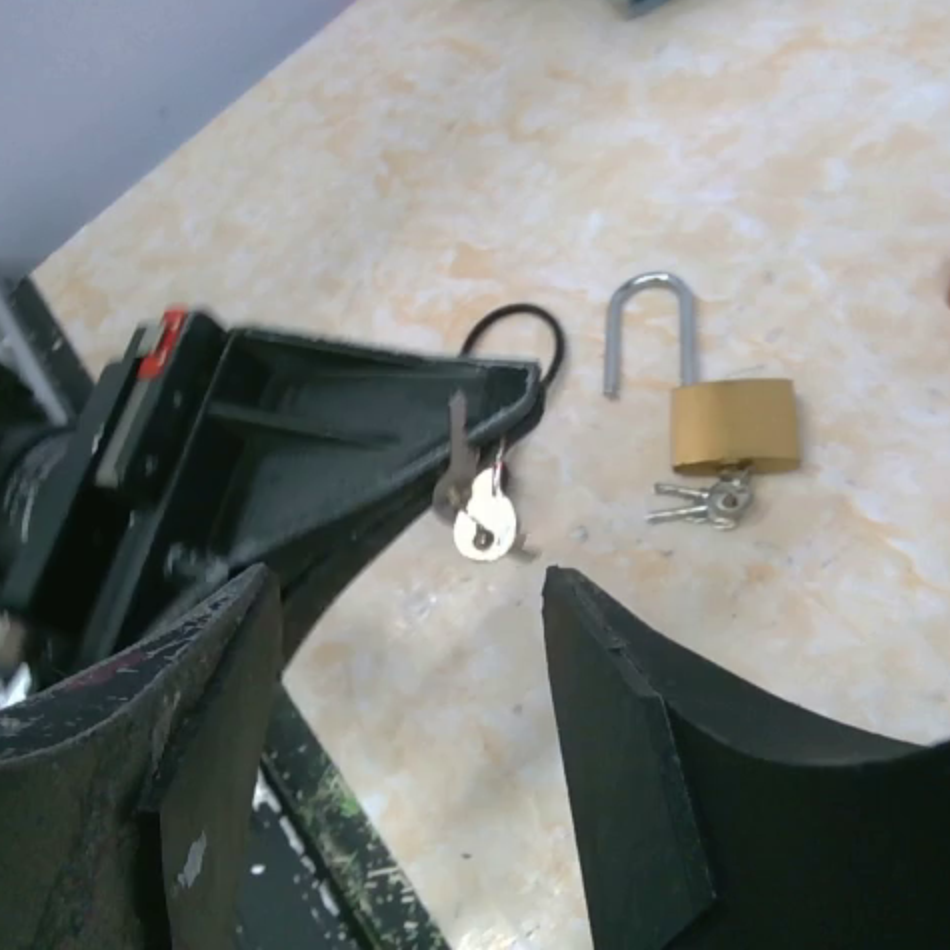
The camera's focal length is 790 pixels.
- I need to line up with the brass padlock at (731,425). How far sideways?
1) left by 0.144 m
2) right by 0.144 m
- 2
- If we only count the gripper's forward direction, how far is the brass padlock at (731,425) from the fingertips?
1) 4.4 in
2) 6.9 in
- 2
